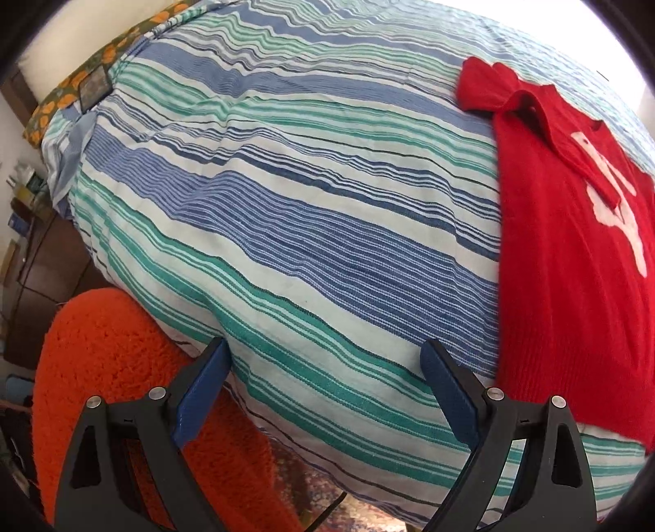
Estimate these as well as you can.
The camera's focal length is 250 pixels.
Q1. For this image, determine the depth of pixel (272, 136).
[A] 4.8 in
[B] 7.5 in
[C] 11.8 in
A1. B

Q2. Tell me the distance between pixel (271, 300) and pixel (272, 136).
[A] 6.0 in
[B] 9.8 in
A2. A

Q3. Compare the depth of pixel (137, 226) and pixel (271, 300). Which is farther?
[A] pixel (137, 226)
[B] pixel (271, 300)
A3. A

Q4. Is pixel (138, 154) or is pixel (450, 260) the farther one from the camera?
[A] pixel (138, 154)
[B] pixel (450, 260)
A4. A

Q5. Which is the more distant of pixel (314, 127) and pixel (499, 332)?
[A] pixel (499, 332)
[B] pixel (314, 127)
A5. B

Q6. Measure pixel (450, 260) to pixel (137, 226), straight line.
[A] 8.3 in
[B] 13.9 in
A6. A

